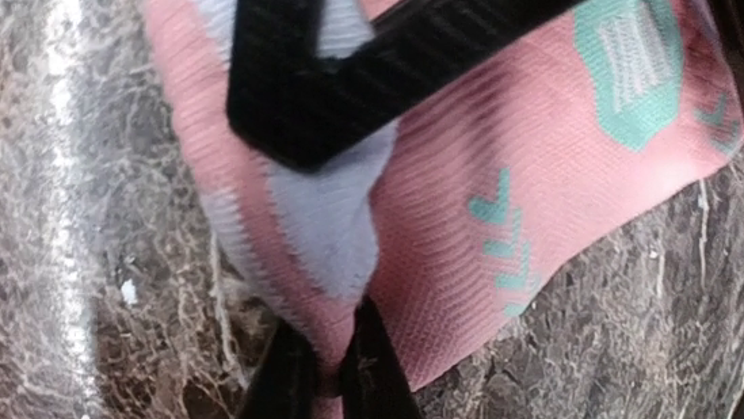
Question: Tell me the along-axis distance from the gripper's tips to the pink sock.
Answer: 13 millimeters

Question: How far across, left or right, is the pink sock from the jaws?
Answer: right 22 millimeters

